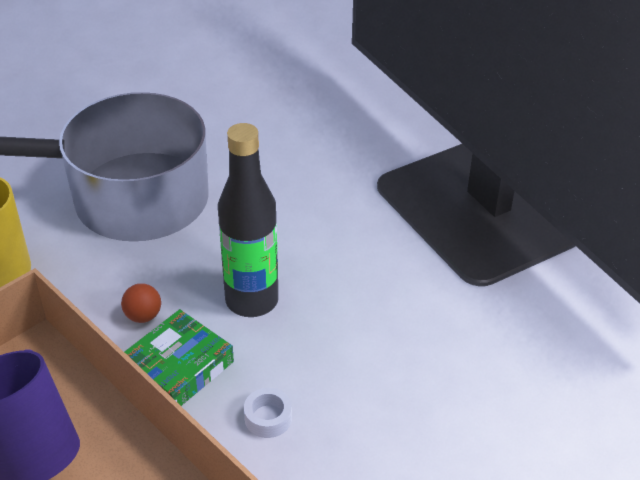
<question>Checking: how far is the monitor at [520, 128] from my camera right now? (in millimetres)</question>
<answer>Seen from the camera, the monitor at [520, 128] lies at a depth of 1102 millimeters.</answer>
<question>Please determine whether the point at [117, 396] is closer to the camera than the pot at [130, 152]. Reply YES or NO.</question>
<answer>YES</answer>
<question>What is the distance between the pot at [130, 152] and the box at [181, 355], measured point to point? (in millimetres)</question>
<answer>The vector from the pot at [130, 152] to the box at [181, 355] has a length of 371 millimeters.</answer>
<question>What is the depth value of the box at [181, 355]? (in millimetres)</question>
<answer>The camera's distance to the box at [181, 355] comes out to 1046 millimeters.</answer>
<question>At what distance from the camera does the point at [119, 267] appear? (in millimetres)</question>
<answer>From the look of it, the point at [119, 267] is 1177 millimeters from the camera.</answer>
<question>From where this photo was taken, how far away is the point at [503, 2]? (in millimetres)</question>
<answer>The scene depth at the point at [503, 2] is 1051 millimeters.</answer>
